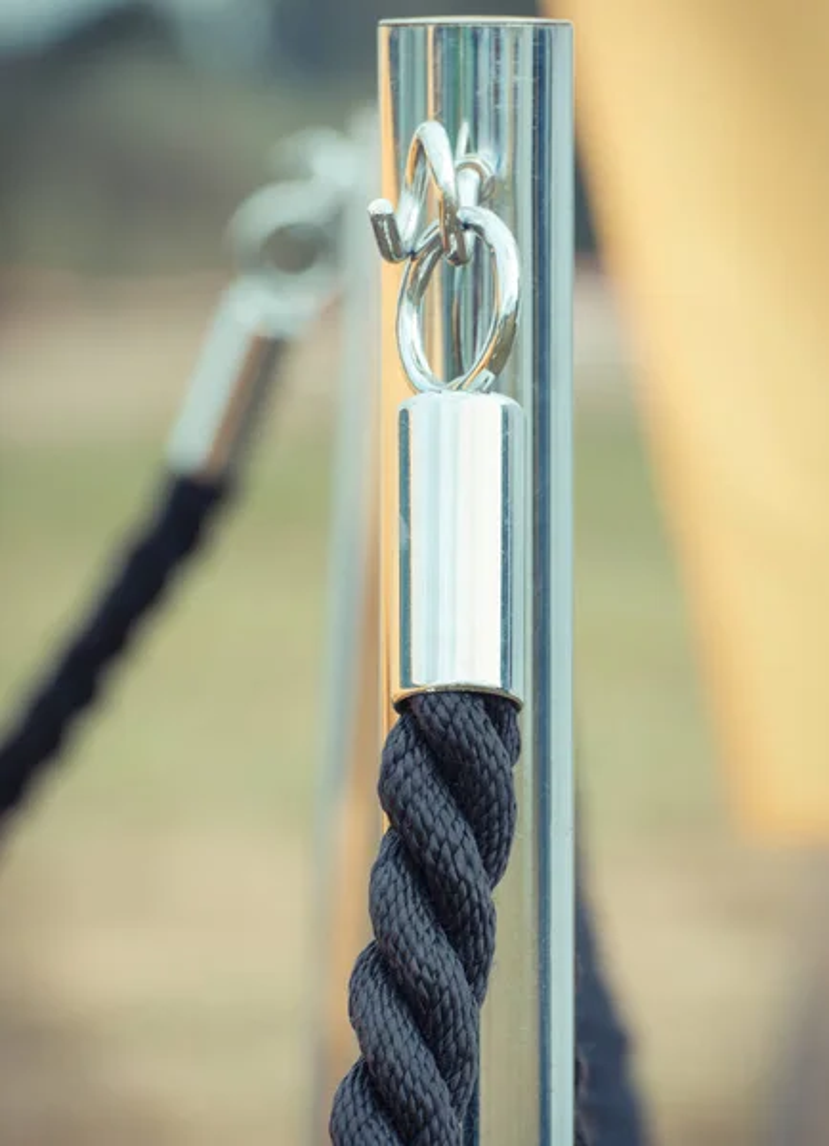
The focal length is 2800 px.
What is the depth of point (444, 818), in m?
0.670
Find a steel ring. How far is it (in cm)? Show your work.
Position in the image: (501, 304)
Edges: (438, 390), (486, 209)
Size in pixels = sqrt((486 - 438)^2 + (390 - 209)^2) = 187 px
Actual size: about 4.6 cm
Distance = focal length * actual size / size in pixels = 2800 * 4.6 / 187 = 68.9 cm
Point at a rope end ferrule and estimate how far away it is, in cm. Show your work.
Position in the image: (461, 545)
Edges: (461, 392), (461, 686)
Size in pixels = 686 - 392 = 294 px
Actual size: about 7.1 cm
Distance = focal length * actual size / size in pixels = 2800 * 7.1 / 294 = 67.6 cm
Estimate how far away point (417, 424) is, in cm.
67.4
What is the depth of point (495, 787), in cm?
67.4
